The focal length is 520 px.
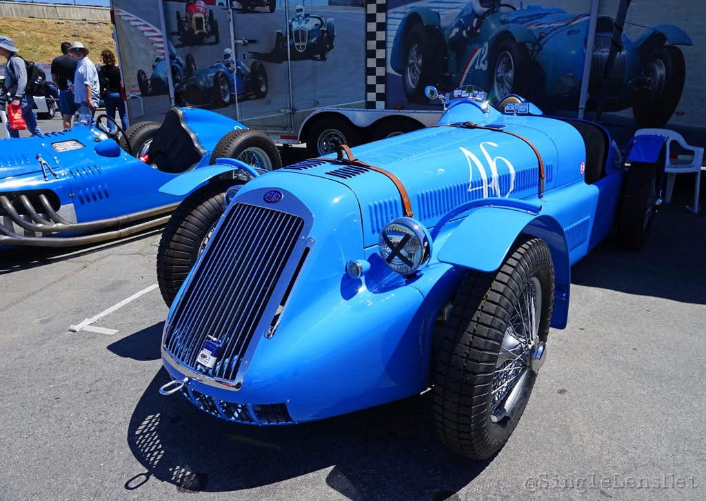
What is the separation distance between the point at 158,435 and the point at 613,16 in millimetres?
6183

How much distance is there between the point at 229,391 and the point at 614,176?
3781 millimetres

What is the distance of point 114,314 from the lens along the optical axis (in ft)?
12.5

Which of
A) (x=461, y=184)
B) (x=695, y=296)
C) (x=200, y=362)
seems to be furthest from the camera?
(x=695, y=296)

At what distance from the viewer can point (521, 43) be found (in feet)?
20.6

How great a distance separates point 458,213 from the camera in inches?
108

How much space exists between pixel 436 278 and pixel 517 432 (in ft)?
2.85

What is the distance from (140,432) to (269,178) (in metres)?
1.37

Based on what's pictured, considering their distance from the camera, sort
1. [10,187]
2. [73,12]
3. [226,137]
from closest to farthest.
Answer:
[10,187]
[226,137]
[73,12]

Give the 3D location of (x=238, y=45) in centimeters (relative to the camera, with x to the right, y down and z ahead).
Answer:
(-174, -311, 794)

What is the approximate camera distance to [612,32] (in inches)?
233

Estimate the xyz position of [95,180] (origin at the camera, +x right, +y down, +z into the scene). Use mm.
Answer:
(-2479, -670, 5035)

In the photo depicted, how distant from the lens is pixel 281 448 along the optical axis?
2.38 meters

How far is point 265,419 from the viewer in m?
2.06

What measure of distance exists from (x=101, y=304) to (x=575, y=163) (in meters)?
3.74

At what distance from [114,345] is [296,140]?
515 cm

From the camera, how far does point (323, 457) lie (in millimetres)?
2322

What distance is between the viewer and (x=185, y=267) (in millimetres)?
3189

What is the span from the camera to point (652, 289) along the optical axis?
13.1ft

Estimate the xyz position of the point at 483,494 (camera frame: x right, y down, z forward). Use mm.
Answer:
(525, 981, 2104)

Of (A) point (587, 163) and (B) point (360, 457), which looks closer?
(B) point (360, 457)

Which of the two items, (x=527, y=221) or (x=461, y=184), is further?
(x=461, y=184)

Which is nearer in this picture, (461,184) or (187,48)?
(461,184)
